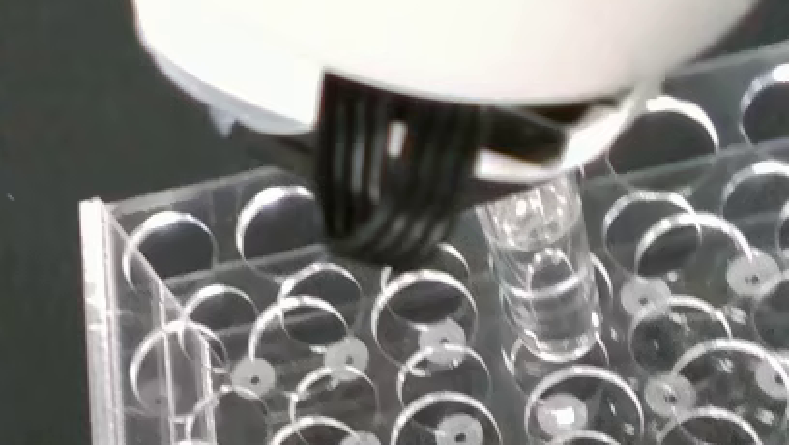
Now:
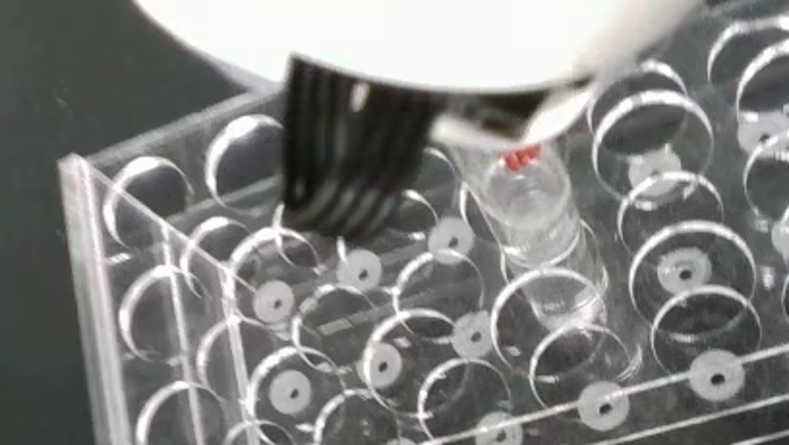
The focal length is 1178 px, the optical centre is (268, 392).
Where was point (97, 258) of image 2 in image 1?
[111, 308]
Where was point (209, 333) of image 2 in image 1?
[200, 401]
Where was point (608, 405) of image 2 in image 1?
out of view
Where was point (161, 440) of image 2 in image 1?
out of view
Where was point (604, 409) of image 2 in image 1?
out of view
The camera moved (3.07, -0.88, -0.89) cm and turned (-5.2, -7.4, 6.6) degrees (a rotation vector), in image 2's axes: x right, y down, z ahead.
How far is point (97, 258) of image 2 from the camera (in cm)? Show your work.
Match in image 1: (111, 308)
Lens distortion: small
Without the rotation = (111, 308) rotated by (5.2, 7.4, -6.6) degrees = (248, 211)
Disparity in x = 248 - 97 = 151 px
Pixels from centre = 248 - 268 = -20 px
Depth = (focal length * move right - pixels from centre * move ahead) / disparity = (1178 * 3.07 - (-20) * (-0.89)) / 151 = (3616.46 - 17.8) / 151 = 3598.66 / 151 = 23.8 cm
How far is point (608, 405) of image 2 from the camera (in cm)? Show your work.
Match in image 1: out of view, so can't triangulate
Estimated depth ≈ 26.3 cm
